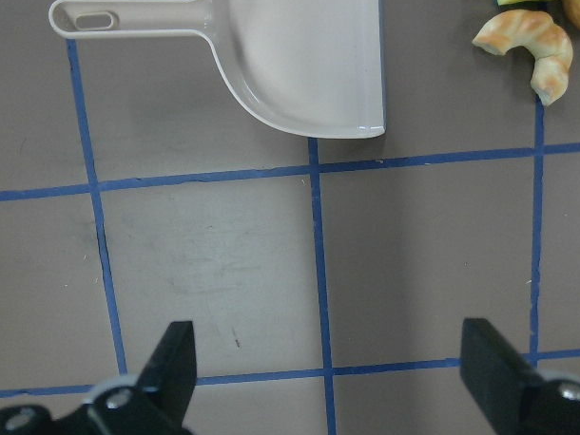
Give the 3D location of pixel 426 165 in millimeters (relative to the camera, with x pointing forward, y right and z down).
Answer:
(471, 145, -55)

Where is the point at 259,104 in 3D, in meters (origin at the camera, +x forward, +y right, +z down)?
(0.454, -0.032, -0.116)

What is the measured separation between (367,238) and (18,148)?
38.6 cm

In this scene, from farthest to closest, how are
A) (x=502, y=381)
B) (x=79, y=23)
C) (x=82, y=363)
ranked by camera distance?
1. (x=82, y=363)
2. (x=79, y=23)
3. (x=502, y=381)

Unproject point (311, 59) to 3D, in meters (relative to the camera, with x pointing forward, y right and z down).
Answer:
(0.447, 0.022, -0.160)

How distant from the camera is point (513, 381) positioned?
0.109 meters

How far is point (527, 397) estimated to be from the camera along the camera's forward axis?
0.105 meters

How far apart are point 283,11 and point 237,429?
0.471 m

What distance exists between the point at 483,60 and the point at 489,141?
8.3 centimetres

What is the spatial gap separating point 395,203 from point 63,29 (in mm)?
347

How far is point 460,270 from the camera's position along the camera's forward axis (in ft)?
1.614

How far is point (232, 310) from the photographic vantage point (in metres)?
0.505

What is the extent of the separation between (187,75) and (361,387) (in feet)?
1.307

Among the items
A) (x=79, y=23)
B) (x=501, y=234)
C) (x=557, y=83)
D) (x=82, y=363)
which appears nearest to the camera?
(x=79, y=23)

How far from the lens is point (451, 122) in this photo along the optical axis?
46.2 centimetres

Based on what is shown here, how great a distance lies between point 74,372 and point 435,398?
424 millimetres

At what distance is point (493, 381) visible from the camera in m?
0.120

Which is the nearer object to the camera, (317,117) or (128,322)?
(317,117)

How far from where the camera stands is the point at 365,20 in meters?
0.440

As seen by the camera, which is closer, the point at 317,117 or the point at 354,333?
the point at 317,117

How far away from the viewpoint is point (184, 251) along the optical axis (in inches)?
19.39

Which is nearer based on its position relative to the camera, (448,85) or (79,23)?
(79,23)

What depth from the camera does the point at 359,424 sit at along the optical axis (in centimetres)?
53.0
